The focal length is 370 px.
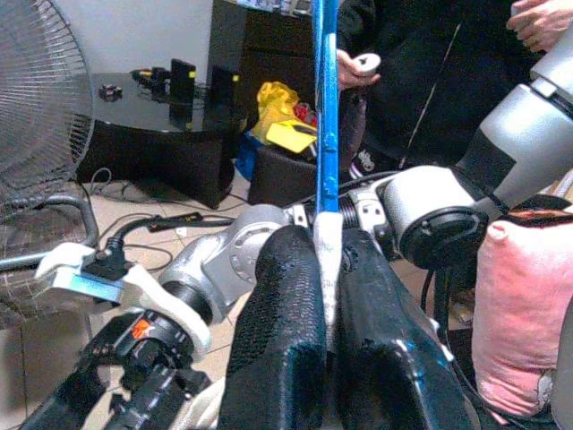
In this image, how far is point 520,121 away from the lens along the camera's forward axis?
235 millimetres

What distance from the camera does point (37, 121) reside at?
0.640 meters

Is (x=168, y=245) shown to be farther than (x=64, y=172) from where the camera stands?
Yes

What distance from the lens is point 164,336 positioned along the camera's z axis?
234mm

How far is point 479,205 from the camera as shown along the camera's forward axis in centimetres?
25.6

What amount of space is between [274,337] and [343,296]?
0.020 m

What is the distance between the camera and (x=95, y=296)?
228 millimetres

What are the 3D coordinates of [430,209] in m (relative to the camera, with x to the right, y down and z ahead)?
(0.100, -0.006, 0.258)

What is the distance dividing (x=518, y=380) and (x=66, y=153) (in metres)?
0.949

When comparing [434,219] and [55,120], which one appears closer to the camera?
[434,219]

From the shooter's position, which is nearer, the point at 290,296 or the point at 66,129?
the point at 290,296

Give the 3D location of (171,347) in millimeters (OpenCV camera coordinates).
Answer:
(-76, 83, 233)

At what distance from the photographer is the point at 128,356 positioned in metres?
0.218

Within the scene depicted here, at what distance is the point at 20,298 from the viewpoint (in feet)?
2.221

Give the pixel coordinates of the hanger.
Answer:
(328,133)

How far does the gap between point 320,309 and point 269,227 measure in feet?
0.732

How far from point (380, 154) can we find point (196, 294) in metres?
0.870

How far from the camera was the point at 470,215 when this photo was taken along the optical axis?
9.89 inches
